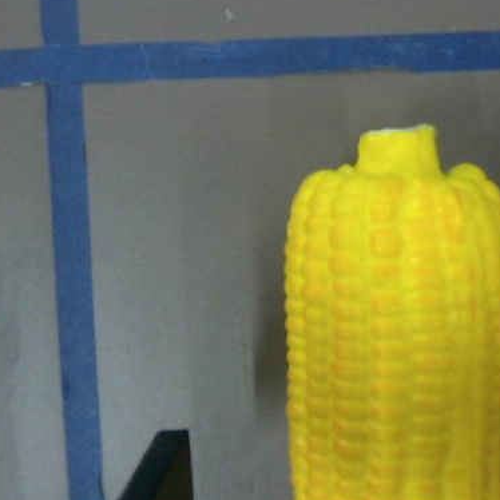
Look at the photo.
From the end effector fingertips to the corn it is 2.3 inches.
